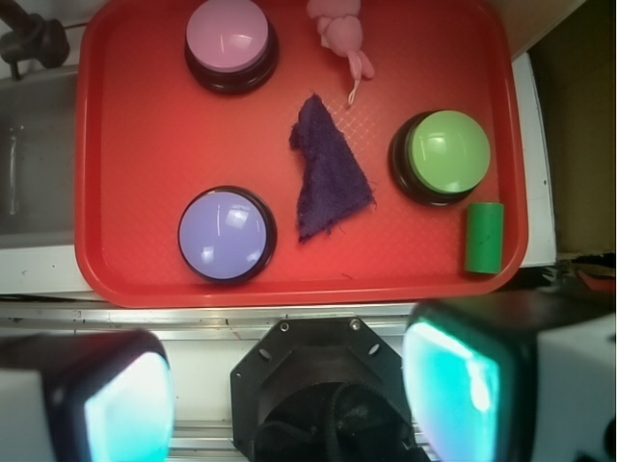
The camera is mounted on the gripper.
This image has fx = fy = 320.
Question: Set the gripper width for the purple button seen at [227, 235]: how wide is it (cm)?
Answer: I'd put it at 8.1cm.

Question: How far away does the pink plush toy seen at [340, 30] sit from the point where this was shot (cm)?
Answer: 27.6cm from the camera.

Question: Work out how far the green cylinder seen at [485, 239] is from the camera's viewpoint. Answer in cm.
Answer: I'd say 27.4cm.

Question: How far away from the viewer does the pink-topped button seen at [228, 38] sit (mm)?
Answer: I'd estimate 263mm.

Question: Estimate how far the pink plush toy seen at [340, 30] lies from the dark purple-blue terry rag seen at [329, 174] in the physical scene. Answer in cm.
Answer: ~13.3cm

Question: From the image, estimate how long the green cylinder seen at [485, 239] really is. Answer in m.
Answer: Roughly 0.063m at its longest.

